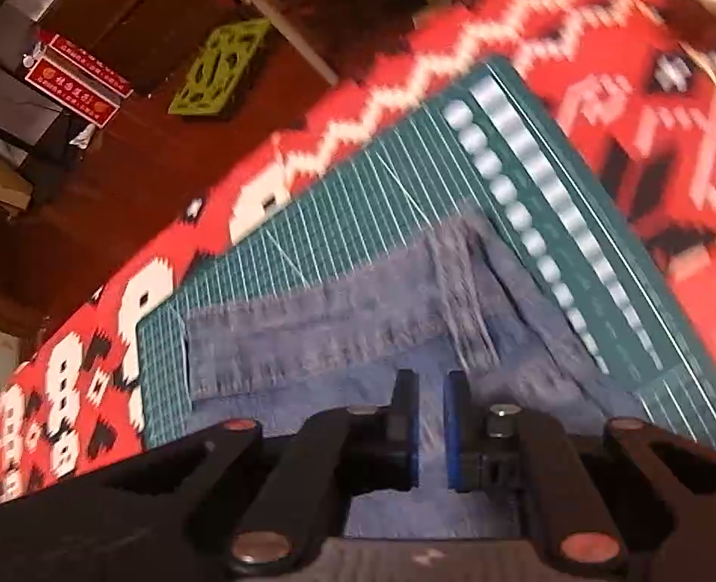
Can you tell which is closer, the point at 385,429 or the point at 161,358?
the point at 385,429

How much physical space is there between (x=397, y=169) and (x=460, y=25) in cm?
9.8

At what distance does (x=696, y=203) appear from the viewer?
0.187 meters

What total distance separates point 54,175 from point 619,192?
236.5cm

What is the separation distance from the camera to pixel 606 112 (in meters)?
0.223

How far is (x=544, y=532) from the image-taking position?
0.059m

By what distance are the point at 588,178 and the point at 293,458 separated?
0.188 m

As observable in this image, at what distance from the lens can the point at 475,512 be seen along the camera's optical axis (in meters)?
0.167

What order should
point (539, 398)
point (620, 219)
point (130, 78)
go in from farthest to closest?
point (130, 78)
point (620, 219)
point (539, 398)

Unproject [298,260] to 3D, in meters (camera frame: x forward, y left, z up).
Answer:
(0.306, 0.033, 0.016)

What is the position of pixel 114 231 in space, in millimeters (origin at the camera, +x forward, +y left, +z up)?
(1558, 732, 165)

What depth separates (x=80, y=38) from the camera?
1.535 meters

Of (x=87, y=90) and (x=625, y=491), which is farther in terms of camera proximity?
(x=87, y=90)

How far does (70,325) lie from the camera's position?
45.9 centimetres

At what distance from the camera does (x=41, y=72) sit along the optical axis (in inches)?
65.58

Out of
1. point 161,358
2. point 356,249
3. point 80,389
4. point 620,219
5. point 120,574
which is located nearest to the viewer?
point 120,574

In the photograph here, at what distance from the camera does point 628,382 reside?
0.183 metres

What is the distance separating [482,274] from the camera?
205mm

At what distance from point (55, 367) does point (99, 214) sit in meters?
1.375

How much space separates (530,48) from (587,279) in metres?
0.132

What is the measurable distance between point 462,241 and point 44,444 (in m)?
0.418

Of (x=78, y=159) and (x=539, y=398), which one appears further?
(x=78, y=159)

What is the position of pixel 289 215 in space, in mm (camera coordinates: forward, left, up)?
(322, 40, 43)
